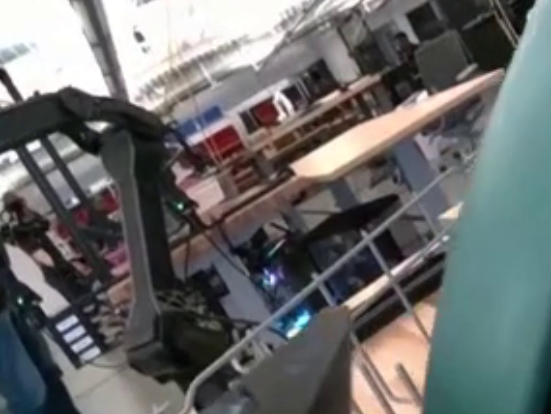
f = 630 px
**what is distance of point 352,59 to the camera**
15.6ft

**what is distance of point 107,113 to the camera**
2.5ft

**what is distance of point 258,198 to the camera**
7.7ft

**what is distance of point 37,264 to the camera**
7.9ft

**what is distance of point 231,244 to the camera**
7.9ft

